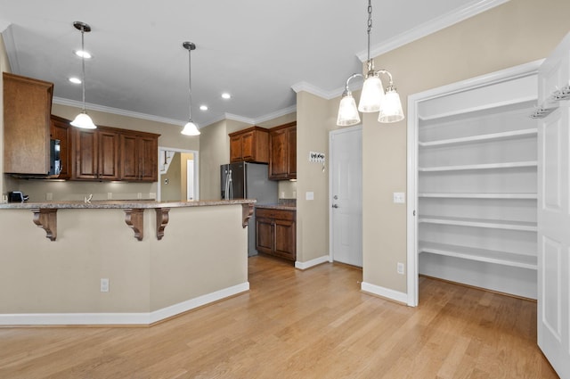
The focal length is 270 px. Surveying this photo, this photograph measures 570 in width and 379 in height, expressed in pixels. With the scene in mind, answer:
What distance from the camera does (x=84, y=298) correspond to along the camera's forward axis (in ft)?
7.83

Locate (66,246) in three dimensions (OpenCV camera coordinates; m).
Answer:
(-1.97, 0.51, 2.38)

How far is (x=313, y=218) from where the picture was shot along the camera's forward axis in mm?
4238

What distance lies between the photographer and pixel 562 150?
1.64 meters

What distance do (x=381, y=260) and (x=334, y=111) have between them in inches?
101

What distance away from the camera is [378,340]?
84.0 inches

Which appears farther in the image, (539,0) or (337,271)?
(337,271)

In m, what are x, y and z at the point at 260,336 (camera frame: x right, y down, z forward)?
(-0.20, 1.22, 2.19)

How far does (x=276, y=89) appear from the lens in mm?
4234

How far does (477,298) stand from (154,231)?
3.47 metres

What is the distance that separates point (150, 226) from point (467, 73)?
3212mm

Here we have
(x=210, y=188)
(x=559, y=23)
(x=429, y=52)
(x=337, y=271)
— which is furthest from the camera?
(x=210, y=188)

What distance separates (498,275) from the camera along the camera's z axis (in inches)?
121

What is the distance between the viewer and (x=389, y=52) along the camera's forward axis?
115 inches

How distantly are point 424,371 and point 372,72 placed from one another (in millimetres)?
1941

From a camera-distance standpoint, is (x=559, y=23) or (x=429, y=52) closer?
(x=559, y=23)

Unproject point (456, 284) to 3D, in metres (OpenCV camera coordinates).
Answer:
(2.15, 1.20, 3.33)

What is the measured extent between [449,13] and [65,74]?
4661 millimetres

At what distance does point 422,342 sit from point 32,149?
13.5ft

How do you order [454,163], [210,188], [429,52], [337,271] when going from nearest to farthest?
1. [429,52]
2. [454,163]
3. [337,271]
4. [210,188]

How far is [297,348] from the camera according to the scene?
2033mm

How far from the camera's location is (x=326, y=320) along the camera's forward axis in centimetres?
245

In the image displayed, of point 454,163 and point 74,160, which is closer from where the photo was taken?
point 454,163
